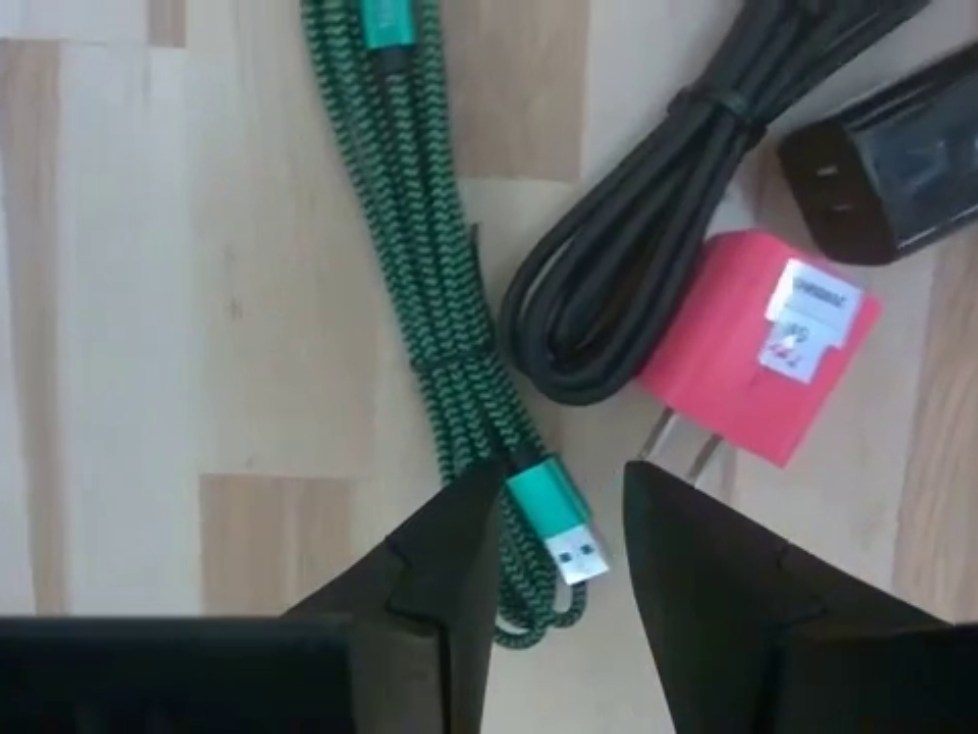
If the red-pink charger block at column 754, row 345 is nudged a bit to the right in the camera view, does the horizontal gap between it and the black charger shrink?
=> yes
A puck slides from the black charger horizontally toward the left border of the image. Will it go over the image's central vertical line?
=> yes
